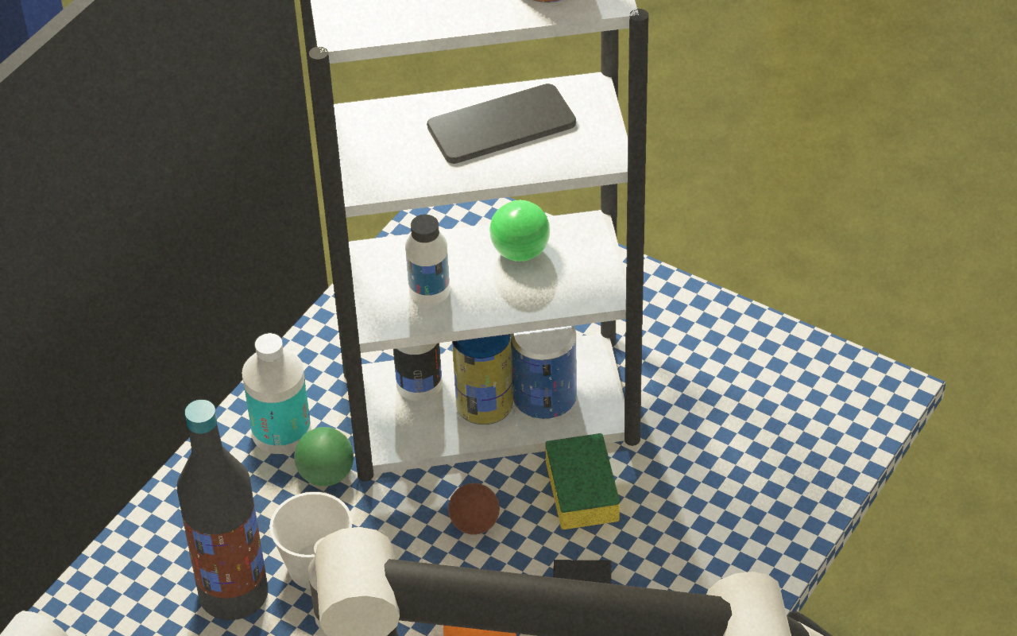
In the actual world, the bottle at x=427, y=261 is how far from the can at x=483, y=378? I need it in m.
0.20
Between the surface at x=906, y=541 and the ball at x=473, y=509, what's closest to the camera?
ball at x=473, y=509
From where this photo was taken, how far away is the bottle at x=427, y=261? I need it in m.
2.56
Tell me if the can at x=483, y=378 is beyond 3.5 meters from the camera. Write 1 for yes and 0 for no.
0
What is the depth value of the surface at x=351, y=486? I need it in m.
2.72
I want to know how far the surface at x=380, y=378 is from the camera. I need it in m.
2.81
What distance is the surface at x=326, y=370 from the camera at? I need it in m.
2.84
